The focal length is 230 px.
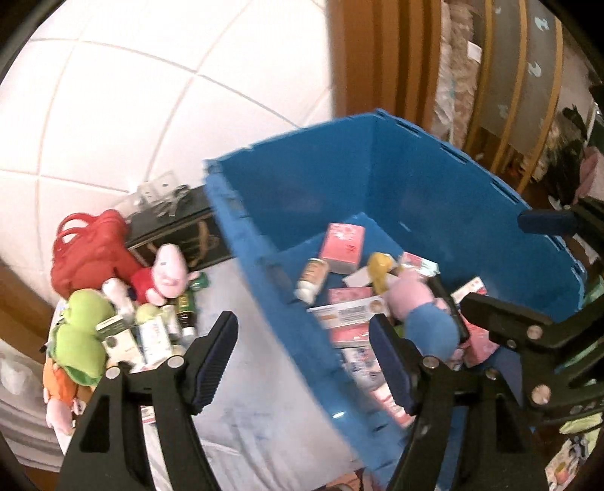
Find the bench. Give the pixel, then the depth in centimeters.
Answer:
(242, 397), 39.1 centimeters

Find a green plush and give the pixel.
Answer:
[81,332]

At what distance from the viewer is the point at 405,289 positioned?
0.371 m

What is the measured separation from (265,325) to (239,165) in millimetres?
329

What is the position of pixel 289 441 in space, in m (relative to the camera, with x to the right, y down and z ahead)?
(-0.022, 0.348, 0.332)

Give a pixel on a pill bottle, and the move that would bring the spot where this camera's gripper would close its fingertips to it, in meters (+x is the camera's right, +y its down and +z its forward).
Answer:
(313,280), offset (0.027, 0.017, 0.354)

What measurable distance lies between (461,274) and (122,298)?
780mm

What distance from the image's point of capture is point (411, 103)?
2.244 feet

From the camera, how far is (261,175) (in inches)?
16.59

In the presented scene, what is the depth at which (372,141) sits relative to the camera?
19.25 inches

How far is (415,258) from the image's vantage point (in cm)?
46.6

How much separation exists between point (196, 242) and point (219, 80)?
47.3 cm

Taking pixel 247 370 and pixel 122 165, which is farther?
pixel 122 165

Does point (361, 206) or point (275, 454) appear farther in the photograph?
point (361, 206)

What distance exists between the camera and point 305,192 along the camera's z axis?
0.504 m

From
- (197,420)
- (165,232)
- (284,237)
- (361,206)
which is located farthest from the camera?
(361,206)

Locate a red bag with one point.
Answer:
(89,251)

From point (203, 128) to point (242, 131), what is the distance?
0.132m

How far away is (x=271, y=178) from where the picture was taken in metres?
0.438

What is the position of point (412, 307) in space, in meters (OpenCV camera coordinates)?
(0.184, 0.086, 0.348)

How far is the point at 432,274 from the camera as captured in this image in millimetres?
433
